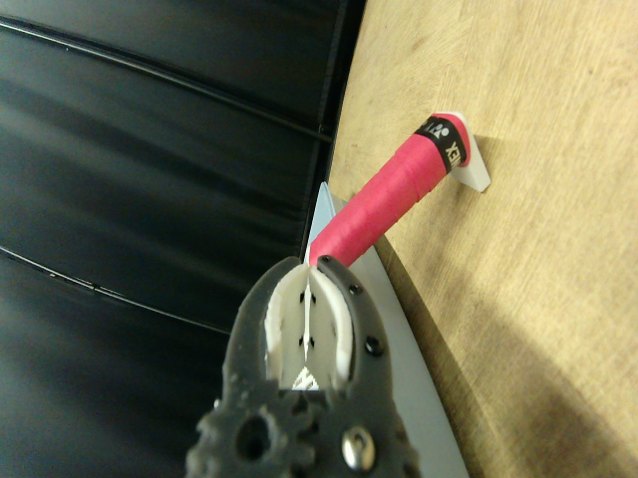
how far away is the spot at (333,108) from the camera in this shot ~65 centimetres
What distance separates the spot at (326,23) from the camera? ~59 centimetres
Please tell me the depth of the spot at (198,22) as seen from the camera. ~62 centimetres
